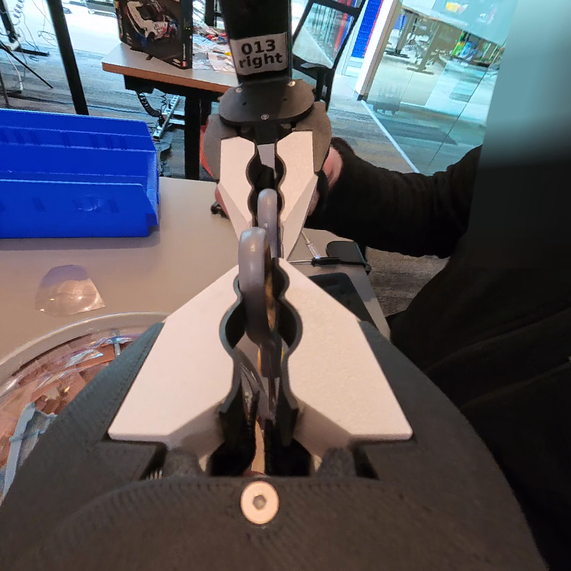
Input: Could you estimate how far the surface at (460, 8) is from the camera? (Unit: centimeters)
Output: The surface at (460, 8) sits about 261.4 cm away.
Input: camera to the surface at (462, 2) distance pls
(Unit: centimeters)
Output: Approximately 260.0 cm.
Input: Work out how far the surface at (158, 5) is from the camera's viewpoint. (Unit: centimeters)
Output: Somewhere near 129.5 cm.
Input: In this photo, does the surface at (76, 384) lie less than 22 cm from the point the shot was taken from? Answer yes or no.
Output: yes
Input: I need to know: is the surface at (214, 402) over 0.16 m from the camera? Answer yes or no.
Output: no
